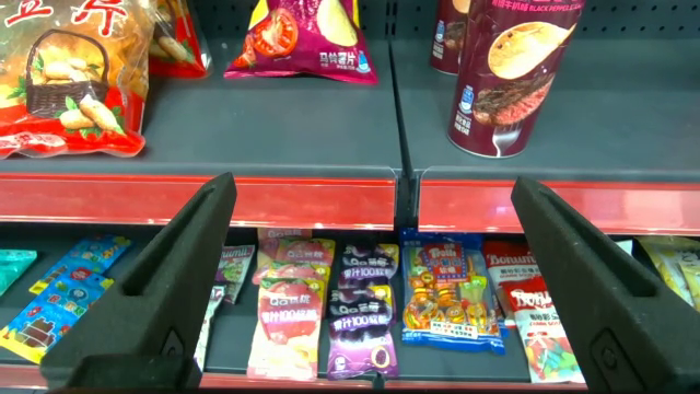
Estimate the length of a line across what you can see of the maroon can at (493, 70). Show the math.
Actual size: about 6.3 cm
Endpoints: (461, 64), (551, 81)
Apparent size = sqrt((551 - 461)^2 + (81 - 64)^2) = 92 px
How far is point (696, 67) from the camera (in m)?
0.399
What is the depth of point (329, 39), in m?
0.357
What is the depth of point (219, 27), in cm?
45.0
